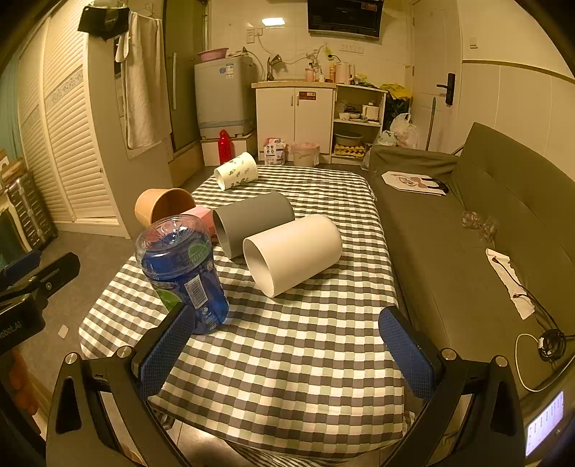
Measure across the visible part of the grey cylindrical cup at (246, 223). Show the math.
Actual size: about 11.8 cm
Endpoints: (217, 237), (291, 204)
Size in pixels = sqrt((291 - 217)^2 + (237 - 204)^2) = 81 px
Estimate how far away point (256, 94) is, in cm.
181.1
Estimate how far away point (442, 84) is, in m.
1.011
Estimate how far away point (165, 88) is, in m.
1.129
